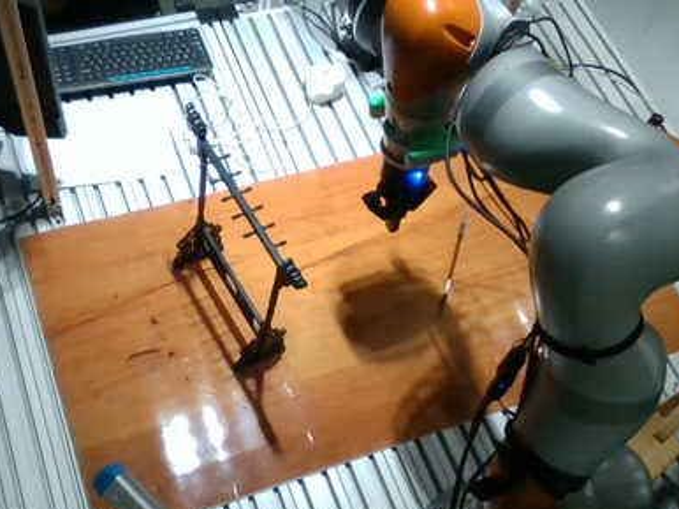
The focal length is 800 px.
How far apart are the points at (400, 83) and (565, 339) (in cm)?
42.9
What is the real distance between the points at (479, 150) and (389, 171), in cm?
30.2
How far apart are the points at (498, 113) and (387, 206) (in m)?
0.43
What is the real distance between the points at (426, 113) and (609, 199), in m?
0.39
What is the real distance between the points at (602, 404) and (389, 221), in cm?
54.6
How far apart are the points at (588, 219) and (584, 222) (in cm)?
0.4
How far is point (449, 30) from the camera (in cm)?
98.1
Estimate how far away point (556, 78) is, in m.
0.88
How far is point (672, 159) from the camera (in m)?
0.78
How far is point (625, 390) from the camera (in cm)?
84.8
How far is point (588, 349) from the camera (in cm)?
82.3
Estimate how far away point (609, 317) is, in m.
0.78
